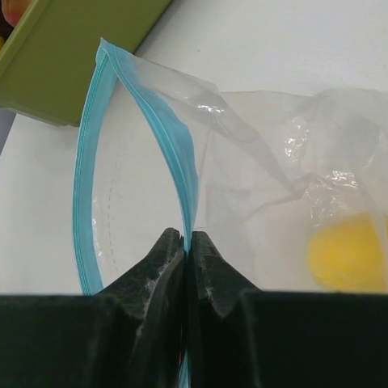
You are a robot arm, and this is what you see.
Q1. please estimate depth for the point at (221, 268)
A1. 10 cm

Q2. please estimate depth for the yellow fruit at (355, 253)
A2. 29 cm

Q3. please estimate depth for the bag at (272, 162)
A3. 35 cm

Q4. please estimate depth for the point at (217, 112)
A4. 38 cm

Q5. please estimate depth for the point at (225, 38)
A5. 43 cm

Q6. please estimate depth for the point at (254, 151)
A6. 36 cm

